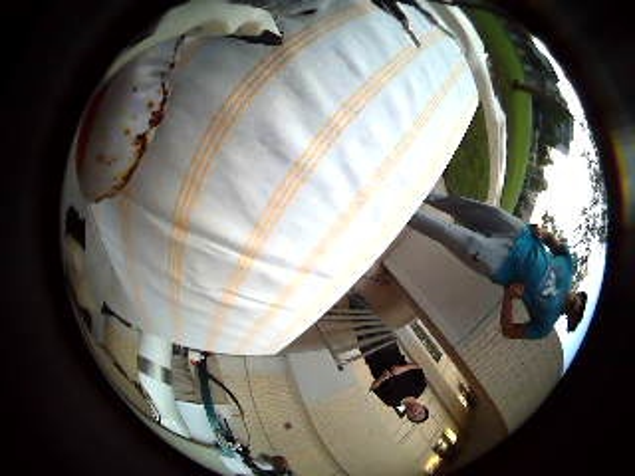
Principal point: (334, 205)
Q: The spot at pixel x=352, y=116 is how far from the camera? A rough figure will do. Tell me briefly.
A: Roughly 10 centimetres from the viewpoint.
Q: How far into the scene is the spot at pixel x=439, y=157, counting from the camera? A rough figure will do. Tell me briefly.
A: Approximately 16 centimetres.
Q: How far is the spot at pixel x=364, y=163 from where the picture was taken? A rough figure will do. Tell me briefly.
A: About 13 centimetres from the camera.
